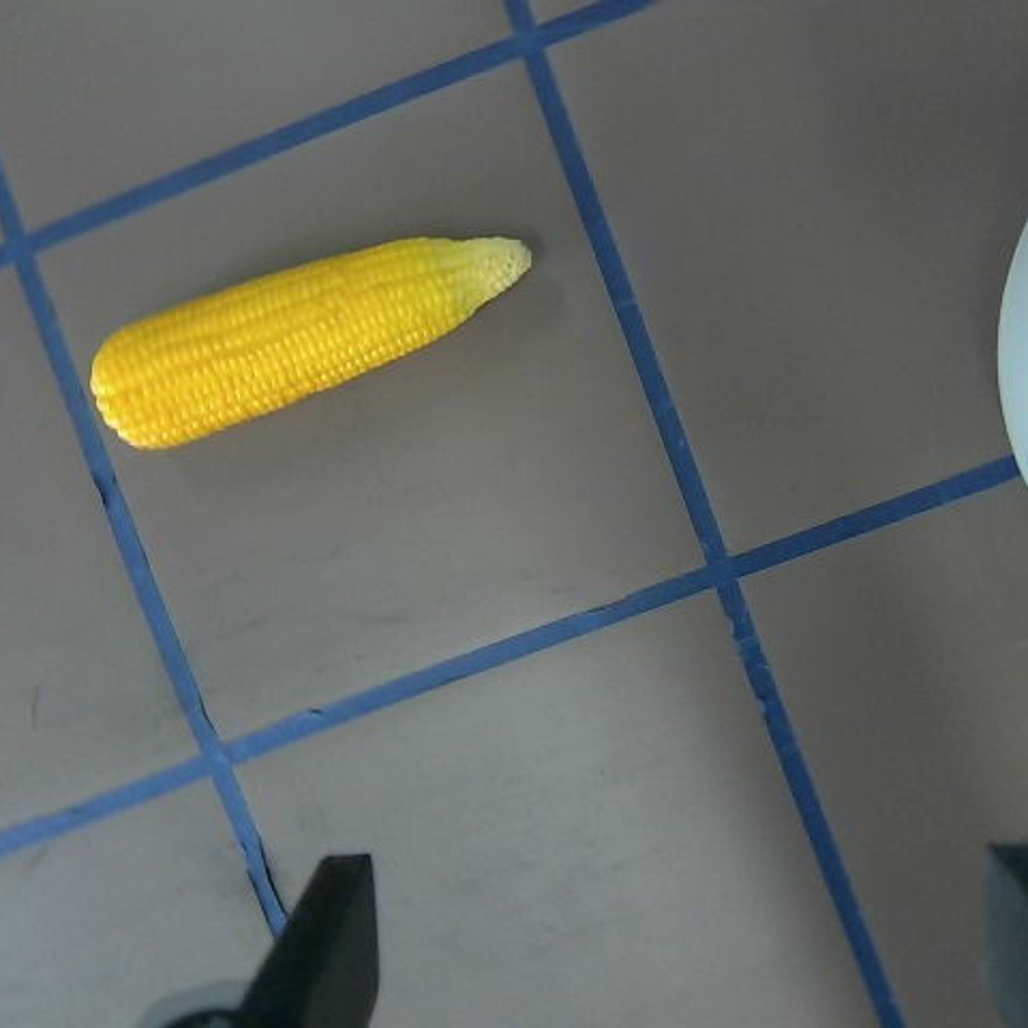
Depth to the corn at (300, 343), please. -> 38.7 centimetres
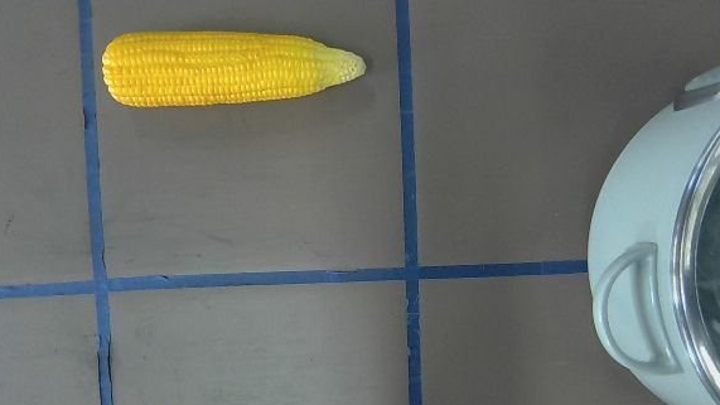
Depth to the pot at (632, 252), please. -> 32.8 centimetres
